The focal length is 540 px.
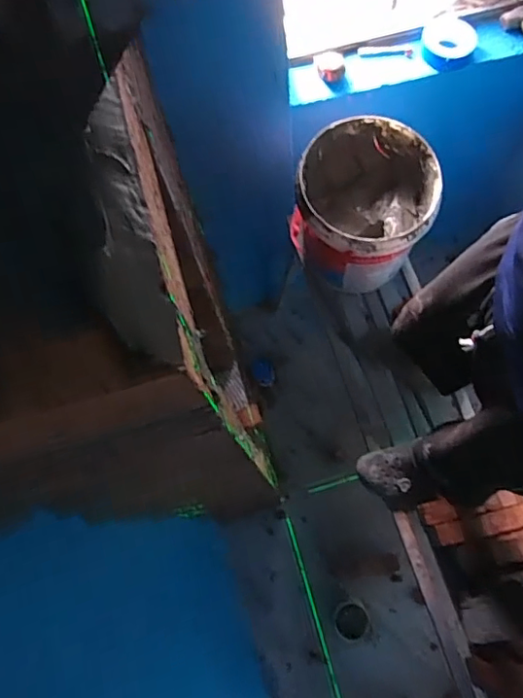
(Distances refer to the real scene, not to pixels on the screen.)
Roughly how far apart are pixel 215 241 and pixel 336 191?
1.105ft

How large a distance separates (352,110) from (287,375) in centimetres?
108.3

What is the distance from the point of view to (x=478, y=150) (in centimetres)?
144.3

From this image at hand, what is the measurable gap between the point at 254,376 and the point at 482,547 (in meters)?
1.210

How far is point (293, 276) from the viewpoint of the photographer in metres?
1.757

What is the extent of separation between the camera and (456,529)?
1.139 meters

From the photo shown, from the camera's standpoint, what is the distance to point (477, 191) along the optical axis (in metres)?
1.561

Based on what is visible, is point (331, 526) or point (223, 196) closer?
point (223, 196)

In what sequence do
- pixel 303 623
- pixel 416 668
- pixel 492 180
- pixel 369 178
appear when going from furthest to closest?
1. pixel 303 623
2. pixel 416 668
3. pixel 492 180
4. pixel 369 178

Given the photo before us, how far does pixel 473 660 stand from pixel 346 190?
1072 mm

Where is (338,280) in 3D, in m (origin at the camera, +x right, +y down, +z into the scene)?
(0.217, -0.192, 1.457)

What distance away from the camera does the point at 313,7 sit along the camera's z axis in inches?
79.12

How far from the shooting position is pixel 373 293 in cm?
141.7

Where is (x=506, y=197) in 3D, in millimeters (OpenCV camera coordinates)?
(736, -455, 1548)

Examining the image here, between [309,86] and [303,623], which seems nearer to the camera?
[309,86]

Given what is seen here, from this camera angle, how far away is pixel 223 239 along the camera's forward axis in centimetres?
142.0

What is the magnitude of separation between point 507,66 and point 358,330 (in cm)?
77.9

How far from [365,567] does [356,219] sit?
3.992 feet

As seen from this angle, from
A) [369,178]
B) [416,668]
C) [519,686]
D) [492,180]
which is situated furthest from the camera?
[416,668]

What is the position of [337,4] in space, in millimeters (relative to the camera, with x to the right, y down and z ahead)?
(304, -1341, 2032)

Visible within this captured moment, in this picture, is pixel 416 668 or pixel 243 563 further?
pixel 243 563

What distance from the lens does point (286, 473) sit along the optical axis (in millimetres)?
1976

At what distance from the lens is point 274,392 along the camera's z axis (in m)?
2.141
